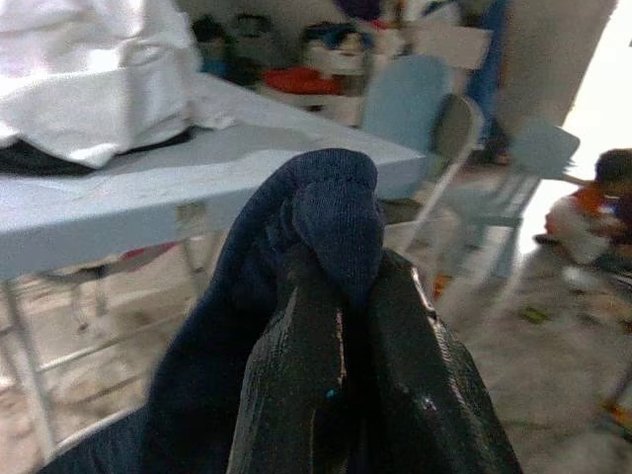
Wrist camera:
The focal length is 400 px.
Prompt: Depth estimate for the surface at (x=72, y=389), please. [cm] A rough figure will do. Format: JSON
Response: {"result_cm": 94}

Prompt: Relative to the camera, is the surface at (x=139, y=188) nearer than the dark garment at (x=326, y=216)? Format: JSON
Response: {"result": false}

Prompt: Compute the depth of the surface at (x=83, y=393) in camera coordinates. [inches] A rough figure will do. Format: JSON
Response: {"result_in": 37}

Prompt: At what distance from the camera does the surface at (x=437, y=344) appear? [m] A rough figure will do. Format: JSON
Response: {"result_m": 0.06}

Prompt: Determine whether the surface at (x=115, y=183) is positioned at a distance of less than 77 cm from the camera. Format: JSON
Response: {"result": true}

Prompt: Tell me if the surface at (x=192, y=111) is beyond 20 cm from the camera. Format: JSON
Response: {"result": true}

